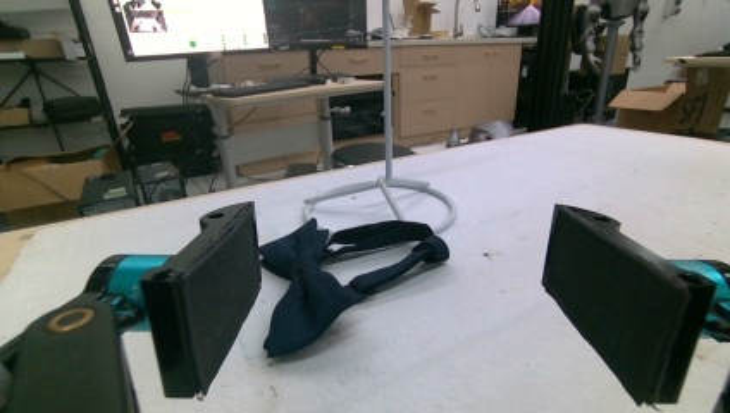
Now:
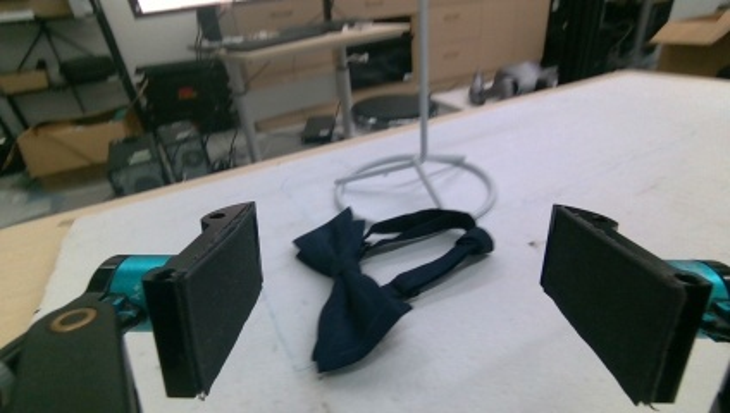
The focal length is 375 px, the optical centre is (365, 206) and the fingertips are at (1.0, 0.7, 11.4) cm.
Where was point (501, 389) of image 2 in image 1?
[446, 373]
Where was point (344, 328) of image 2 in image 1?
[297, 318]
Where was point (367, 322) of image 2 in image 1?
[319, 310]
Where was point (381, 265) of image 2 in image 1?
[341, 270]
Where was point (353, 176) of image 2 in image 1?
[322, 196]
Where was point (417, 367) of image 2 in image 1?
[367, 355]
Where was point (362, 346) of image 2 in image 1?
[311, 333]
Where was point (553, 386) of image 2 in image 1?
[496, 370]
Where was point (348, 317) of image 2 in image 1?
[303, 308]
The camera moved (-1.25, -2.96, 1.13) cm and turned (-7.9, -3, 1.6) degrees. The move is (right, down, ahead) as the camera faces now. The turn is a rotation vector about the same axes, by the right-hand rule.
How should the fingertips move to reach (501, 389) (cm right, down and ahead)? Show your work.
Match in image 1: (446, 373)
Lens distortion: small
Without the rotation = (446, 373) rotated by (7.9, 3, -1.6) degrees = (466, 313)
Disparity in y = 313 - 389 = -76 px
Pixels from centre = 313 - 206 = 107 px
Depth = (focal length * move down - pixels from centre * move ahead) / disparity = (375 * (-2.96) - 107 * 1.13) / (-76) = (-1110 - 120.91) / (-76) = -1230.91 / (-76) = 16.2 cm
Right of the camera: about 6.0 cm
Down from the camera: about 8.0 cm
Offset = (right, down, depth) - fingertips = (6.0, 8.0, 16.2) - (1.0, 0.7, 11.4) = (5.0, 7.3, 4.8) cm
If I closed now, would that point be between the fingertips? no
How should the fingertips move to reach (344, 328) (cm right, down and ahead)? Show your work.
Match in image 1: (297, 318)
Lens distortion: small
Without the rotation = (297, 318) rotated by (7.9, 3, -1.6) degrees = (321, 264)
Disparity in y = 264 - 328 = -64 px
Pixels from centre = 264 - 206 = 58 px
Depth = (focal length * move down - pixels from centre * move ahead) / disparity = (375 * (-2.96) - 58 * 1.13) / (-64) = (-1110 - 65.54) / (-64) = -1175.54 / (-64) = 18.4 cm
Right of the camera = (x - centre x) * depth / focal length = (344 - 365) * 18.4 / 375 = -1.0 cm
Down from the camera = (y - centre y) * depth / focal length = (328 - 206) * 18.4 / 375 = 6.0 cm
Offset = (right, down, depth) - fingertips = (-1.0, 6.0, 18.4) - (1.0, 0.7, 11.4) = (-2.0, 5.3, 7.0) cm
If I closed now, would that point be between the fingertips? no
